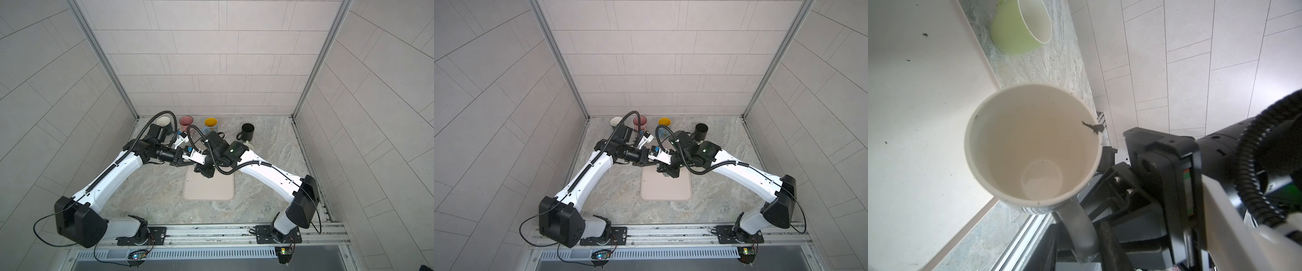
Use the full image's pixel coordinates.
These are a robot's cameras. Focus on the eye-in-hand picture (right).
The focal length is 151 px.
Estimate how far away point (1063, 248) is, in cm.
9.7
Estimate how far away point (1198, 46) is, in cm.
52.7
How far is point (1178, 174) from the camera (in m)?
0.08
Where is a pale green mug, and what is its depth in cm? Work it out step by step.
Location: (1013, 31)
Edges: (990, 27), (1051, 27)
Size in pixels = 1051 - 990 = 61 px
Physical size ≈ 11.8 cm
Distance = focal length * physical size / size in pixels = 151 * 11.8 / 61 = 29.2 cm
